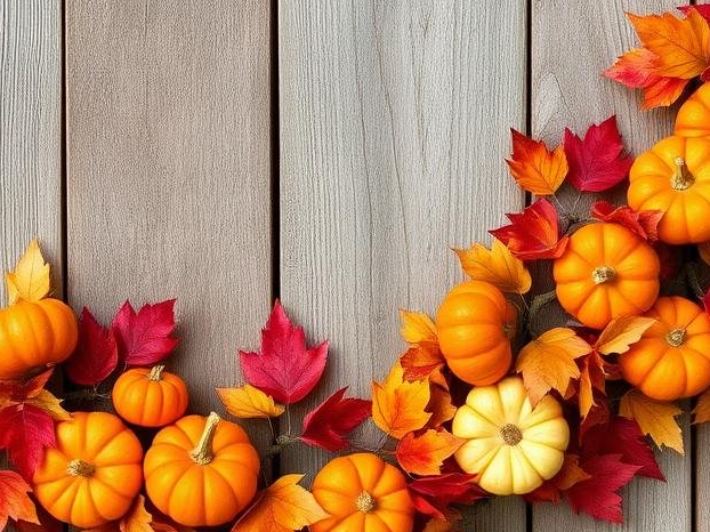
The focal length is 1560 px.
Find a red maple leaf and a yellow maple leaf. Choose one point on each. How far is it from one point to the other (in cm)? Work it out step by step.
Red maple leaf: pixel (284, 360), depth: about 100.4 cm
Yellow maple leaf: pixel (280, 523), depth: about 97.6 cm
Difference across the image: about 10.2 cm
Depth difference = 100.4 - 97.6 = 2.8 cm
Distance = sqrt(difference across the image^2 + depth difference^2) = sqrt(10.2^2 + 2.8^2) = 10.6 cm
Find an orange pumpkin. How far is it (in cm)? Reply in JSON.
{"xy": [201, 470], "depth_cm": 95.8}
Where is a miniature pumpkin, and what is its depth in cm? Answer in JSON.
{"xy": [509, 437], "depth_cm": 96.6}
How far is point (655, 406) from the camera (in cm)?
100.4
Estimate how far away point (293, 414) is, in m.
1.023
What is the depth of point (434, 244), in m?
1.027
